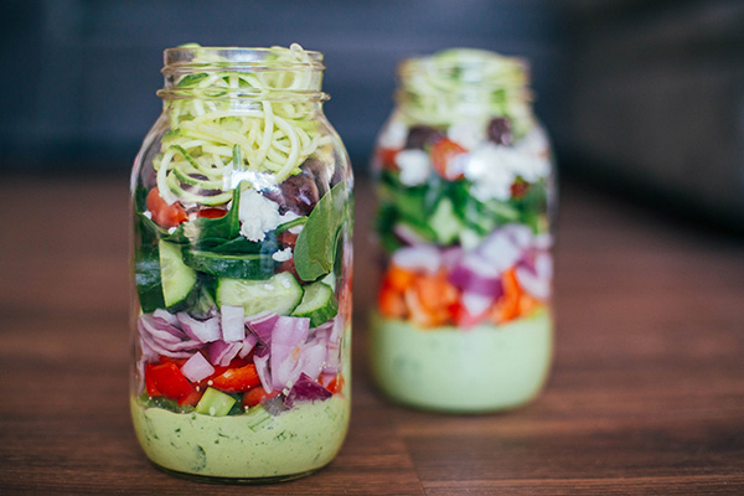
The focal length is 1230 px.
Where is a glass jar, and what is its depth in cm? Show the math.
Position in the image: (242, 268)
Edges: (242, 48), (242, 480)
Span in pixels = 480 - 48 = 432 px
Physical span ≈ 16.9 cm
Distance = focal length * physical span / span in pixels = 1230 * 16.9 / 432 = 48.1 cm
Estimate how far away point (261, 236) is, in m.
0.471
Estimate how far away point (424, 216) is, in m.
0.587
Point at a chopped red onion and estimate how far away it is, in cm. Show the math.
Position in the image: (287, 350)
Edges: (279, 388), (294, 318)
Span in pixels = sqrt((294 - 279)^2 + (388 - 318)^2) = 72 px
Physical span ≈ 2.8 cm
Distance = focal length * physical span / span in pixels = 1230 * 2.8 / 72 = 47.8 cm
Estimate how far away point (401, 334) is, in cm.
60.4
